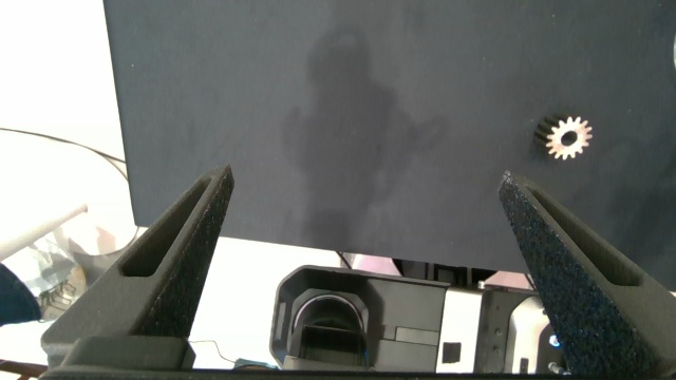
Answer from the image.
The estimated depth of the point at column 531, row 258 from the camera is 0.105 m.
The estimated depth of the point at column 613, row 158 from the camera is 0.357 m.
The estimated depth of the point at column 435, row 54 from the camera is 0.325 m.
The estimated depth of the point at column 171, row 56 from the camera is 0.333 m.
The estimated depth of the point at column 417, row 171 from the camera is 0.370 m.
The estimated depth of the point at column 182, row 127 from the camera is 0.359 m.
